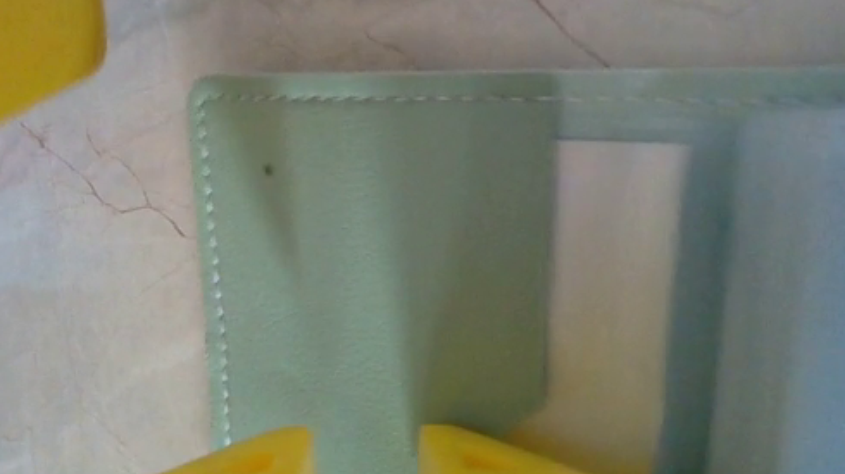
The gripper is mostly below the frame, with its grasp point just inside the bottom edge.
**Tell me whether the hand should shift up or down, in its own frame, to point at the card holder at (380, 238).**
Go up.

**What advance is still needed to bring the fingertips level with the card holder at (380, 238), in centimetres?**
1.9 centimetres along the approach axis.

